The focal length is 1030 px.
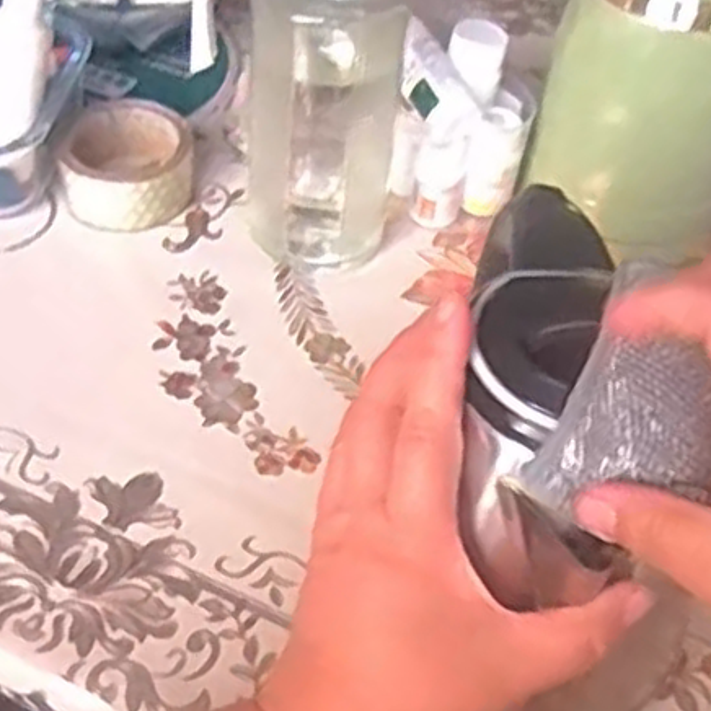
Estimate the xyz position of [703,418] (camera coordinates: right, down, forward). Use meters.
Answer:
(0.114, 0.021, 0.336)

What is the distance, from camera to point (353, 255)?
0.658m

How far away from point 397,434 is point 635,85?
1.183 ft

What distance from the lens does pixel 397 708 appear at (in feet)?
1.066

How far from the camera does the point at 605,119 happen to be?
2.104ft

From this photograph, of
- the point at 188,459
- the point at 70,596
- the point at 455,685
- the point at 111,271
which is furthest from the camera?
the point at 111,271

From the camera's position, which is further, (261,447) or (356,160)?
(356,160)

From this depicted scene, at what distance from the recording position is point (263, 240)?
0.653 metres

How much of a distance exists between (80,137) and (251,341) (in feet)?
0.618

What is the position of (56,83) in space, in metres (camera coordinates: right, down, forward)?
(-0.190, -0.172, 0.660)

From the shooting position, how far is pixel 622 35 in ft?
1.981

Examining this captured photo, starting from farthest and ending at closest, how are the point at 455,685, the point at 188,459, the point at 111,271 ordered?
the point at 111,271 > the point at 188,459 > the point at 455,685

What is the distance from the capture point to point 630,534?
12.27 inches

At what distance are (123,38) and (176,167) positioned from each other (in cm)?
16.0

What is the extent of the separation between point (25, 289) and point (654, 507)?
432 mm

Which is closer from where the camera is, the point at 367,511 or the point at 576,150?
the point at 367,511

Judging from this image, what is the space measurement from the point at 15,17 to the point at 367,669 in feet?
1.459

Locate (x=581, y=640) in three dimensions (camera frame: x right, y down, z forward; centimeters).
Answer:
(7.4, 9.3, 33.4)

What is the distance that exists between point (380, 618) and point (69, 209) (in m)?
0.418

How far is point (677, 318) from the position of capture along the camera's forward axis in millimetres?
306

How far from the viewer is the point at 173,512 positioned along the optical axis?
20.18 inches

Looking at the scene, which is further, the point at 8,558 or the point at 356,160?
the point at 356,160

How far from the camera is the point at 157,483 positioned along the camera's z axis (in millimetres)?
525
